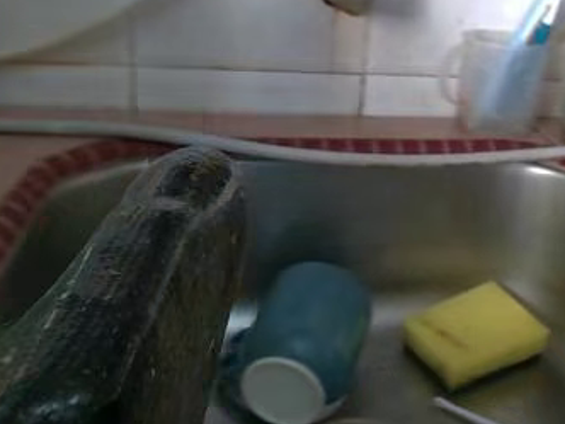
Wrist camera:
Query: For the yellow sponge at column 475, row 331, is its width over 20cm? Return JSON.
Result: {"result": false}
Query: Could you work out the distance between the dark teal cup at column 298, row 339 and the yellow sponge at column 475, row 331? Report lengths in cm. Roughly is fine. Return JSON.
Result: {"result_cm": 15}
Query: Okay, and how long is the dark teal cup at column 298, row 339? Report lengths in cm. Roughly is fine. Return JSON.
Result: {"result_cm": 11}
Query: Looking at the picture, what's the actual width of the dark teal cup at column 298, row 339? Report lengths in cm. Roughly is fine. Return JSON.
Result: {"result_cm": 8}
